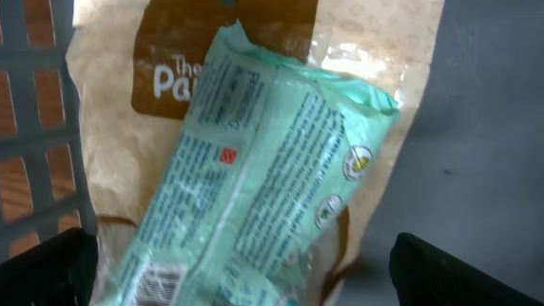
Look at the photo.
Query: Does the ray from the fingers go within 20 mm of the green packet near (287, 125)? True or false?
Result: False
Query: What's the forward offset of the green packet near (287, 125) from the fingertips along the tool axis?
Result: About 0.9 in, forward only.
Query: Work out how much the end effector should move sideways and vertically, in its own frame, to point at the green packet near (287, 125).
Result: Shift 0.6 in right and 1.2 in up.
